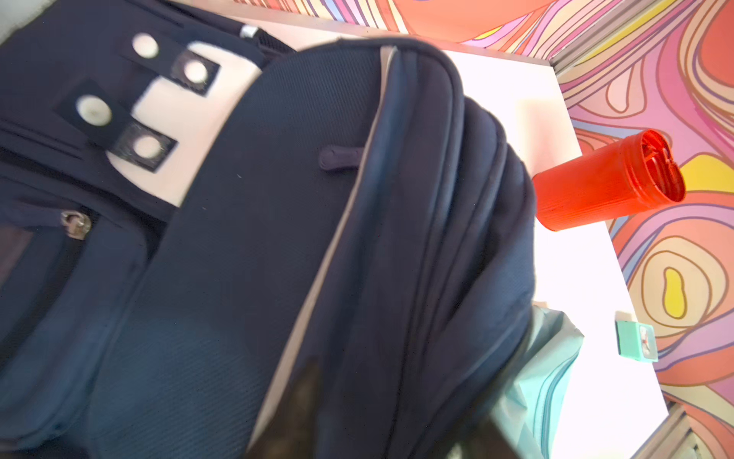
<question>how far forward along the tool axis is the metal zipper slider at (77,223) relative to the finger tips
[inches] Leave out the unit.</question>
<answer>2.5</answer>
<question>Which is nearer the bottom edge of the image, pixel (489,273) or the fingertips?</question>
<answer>the fingertips</answer>
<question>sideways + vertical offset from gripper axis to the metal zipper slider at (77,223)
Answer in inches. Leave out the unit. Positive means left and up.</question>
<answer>[+6.3, +1.0]</answer>
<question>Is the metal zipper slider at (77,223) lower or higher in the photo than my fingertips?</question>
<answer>higher</answer>
